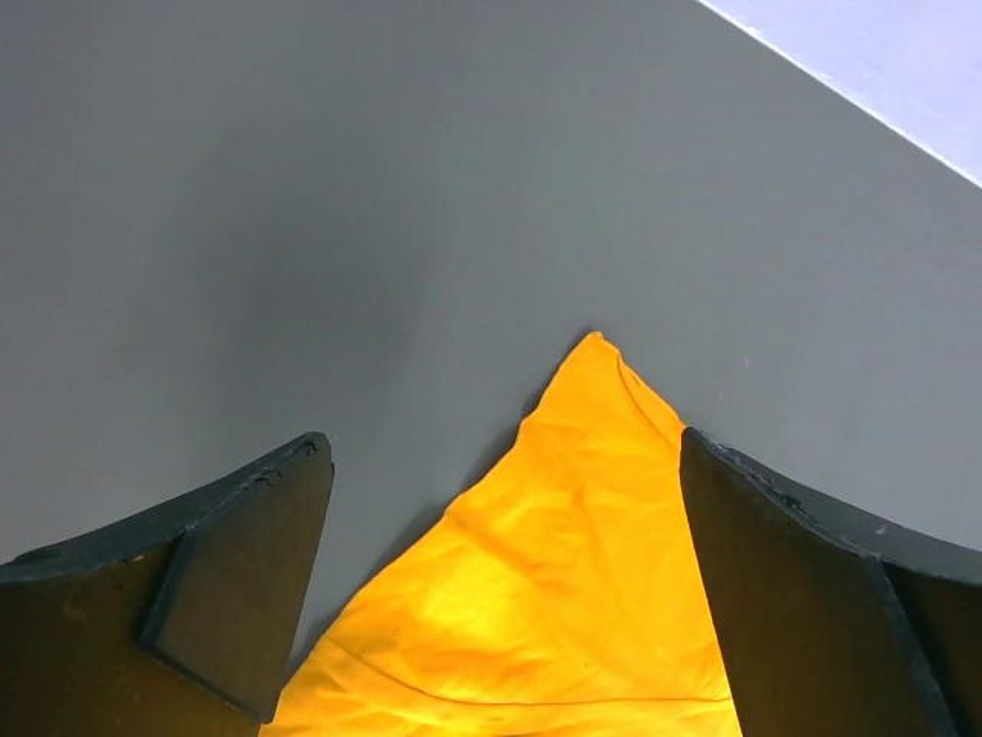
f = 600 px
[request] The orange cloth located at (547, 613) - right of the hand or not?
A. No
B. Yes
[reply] B
